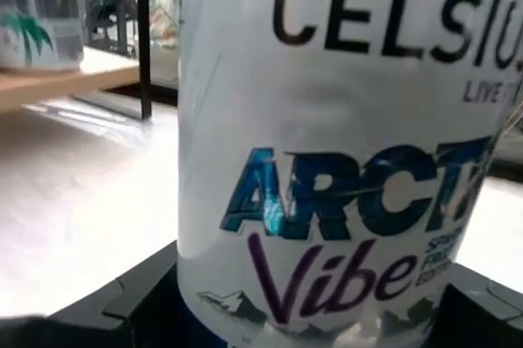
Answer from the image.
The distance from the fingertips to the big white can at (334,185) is 61 mm.
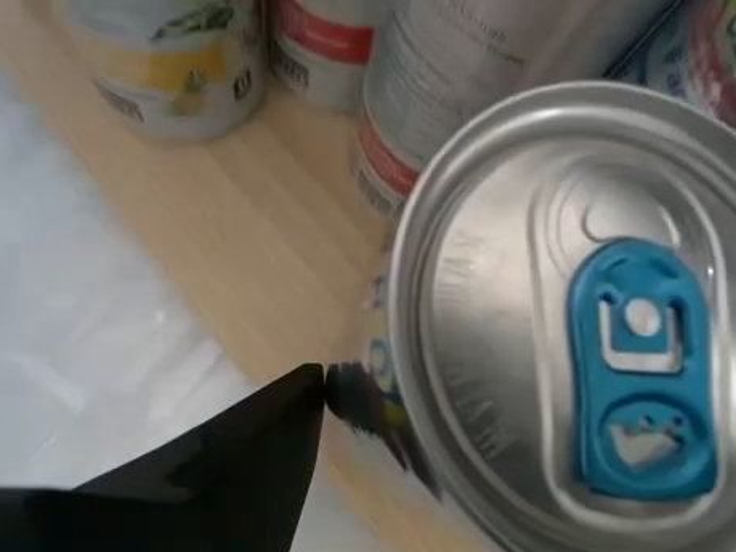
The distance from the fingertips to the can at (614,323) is 55 mm.
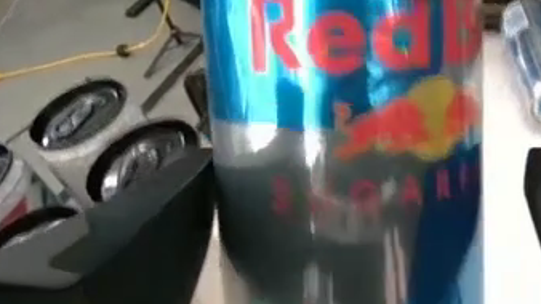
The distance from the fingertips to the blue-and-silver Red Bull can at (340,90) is 37 mm.
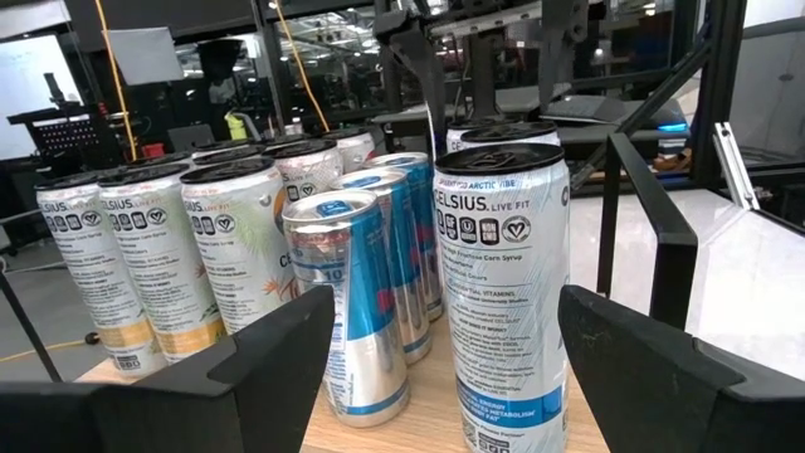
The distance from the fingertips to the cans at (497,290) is 64 mm.
